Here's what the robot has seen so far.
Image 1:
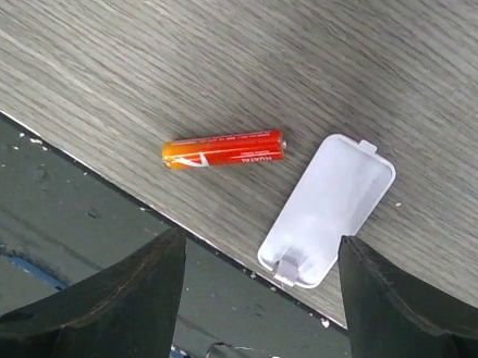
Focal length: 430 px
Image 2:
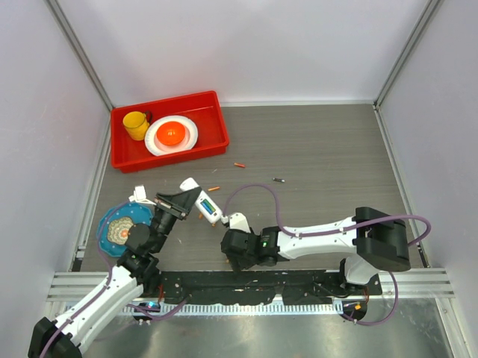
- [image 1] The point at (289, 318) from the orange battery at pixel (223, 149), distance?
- 8.0 cm
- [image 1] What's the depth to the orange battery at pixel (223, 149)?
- 14.6 cm
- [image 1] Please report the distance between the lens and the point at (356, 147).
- 14.2 cm
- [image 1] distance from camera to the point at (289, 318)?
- 17.8 cm
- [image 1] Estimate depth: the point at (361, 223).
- 15.3 cm
